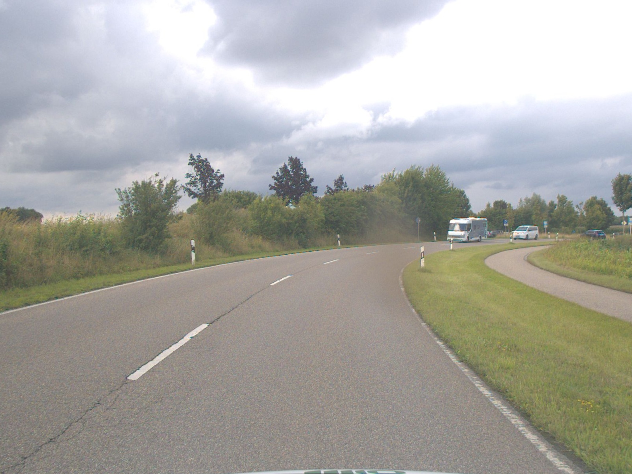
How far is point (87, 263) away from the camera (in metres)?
20.6

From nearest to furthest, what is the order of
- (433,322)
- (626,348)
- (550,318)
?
(626,348)
(433,322)
(550,318)

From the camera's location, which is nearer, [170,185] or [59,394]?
[59,394]

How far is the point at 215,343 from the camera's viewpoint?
881 centimetres

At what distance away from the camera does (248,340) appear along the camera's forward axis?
910 cm

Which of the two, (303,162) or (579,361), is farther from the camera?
(303,162)

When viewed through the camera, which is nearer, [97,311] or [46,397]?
[46,397]

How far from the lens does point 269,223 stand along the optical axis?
4558cm

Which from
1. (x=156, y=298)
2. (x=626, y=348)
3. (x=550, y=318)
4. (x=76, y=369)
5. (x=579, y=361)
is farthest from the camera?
(x=156, y=298)

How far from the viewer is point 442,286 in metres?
17.8

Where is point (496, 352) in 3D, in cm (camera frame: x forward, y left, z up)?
(783, -222, -135)

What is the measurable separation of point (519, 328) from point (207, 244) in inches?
1088

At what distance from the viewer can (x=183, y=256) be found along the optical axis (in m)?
29.8

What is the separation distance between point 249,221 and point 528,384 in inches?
1536

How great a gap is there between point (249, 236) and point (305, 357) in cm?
3270

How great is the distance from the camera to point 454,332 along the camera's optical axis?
30.9ft

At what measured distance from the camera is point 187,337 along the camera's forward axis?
922 centimetres

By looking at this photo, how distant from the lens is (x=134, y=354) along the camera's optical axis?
7703mm

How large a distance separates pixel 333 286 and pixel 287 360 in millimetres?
10190

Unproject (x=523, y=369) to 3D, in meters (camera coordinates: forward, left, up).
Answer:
(7.06, -2.31, -1.40)

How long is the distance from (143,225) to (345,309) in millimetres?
18242

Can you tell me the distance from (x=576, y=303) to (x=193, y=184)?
3920 centimetres

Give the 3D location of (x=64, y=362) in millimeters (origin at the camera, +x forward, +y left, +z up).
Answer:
(7313, 2874, -1360)
